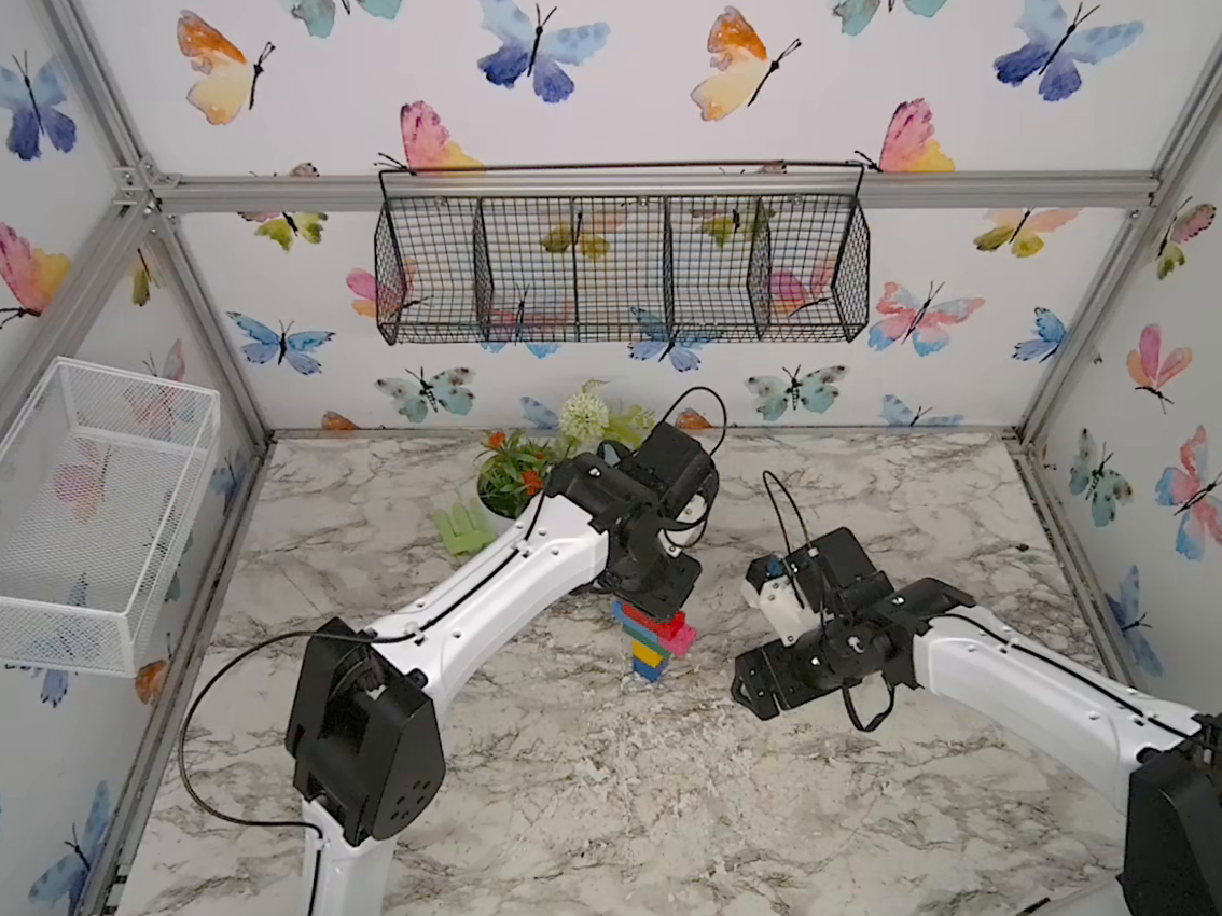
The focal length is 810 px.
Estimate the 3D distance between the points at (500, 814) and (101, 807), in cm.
44.8
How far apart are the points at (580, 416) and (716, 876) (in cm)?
53.4
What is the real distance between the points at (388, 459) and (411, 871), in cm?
59.3
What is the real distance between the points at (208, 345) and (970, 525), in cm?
107.6
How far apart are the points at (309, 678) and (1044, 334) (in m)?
1.083
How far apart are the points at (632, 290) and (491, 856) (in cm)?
68.1
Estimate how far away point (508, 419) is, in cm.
125.7
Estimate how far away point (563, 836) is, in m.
0.862
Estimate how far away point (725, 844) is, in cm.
85.4
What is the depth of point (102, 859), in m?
0.894
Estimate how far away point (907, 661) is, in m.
0.619
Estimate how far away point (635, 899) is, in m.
0.821
